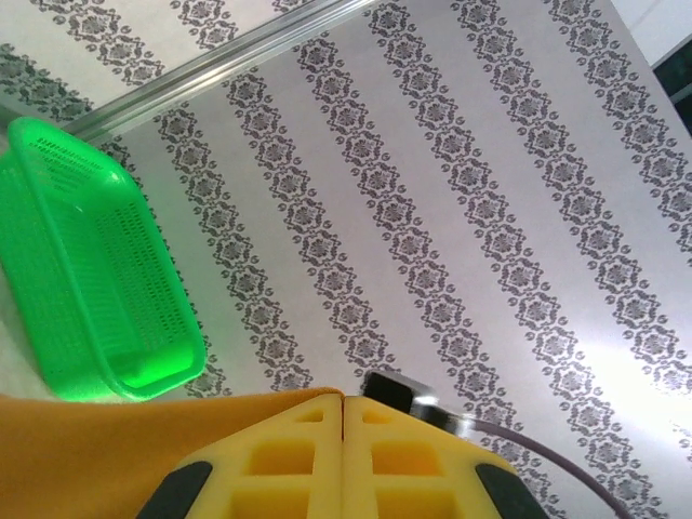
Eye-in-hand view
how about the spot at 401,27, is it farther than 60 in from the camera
no
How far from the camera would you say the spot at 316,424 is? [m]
0.077 m
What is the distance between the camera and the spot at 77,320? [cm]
45.7 cm
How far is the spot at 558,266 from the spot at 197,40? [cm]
66.8 cm
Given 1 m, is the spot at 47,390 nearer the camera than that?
yes
